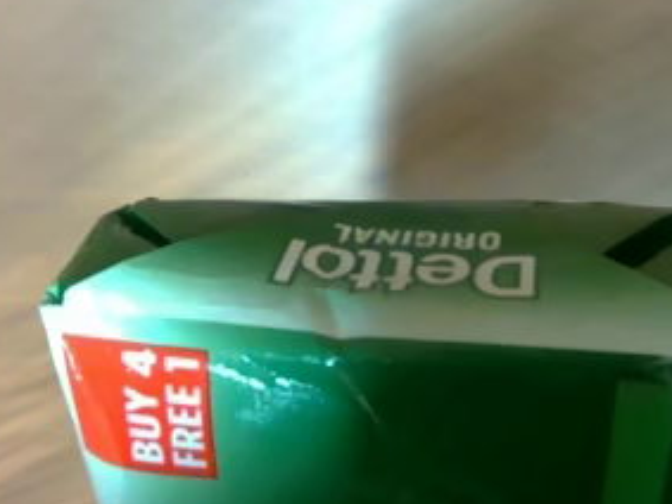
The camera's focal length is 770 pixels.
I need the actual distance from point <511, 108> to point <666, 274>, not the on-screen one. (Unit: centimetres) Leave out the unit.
10.7
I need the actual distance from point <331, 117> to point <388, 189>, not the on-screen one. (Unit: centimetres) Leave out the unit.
2.0
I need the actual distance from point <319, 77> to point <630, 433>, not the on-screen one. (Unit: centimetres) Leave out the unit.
12.5
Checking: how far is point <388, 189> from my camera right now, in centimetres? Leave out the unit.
17.2
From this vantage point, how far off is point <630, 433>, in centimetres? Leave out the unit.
5.4
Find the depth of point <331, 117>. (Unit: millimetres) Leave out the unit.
168
